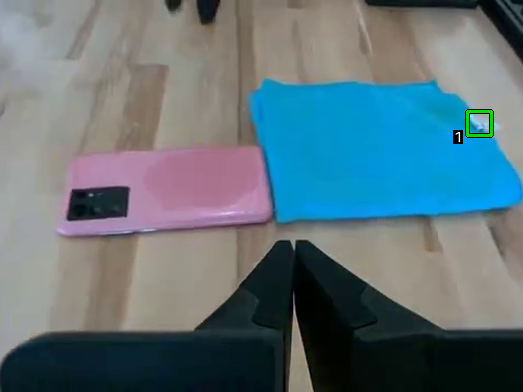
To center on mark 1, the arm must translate right.
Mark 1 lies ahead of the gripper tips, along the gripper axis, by 24 cm.
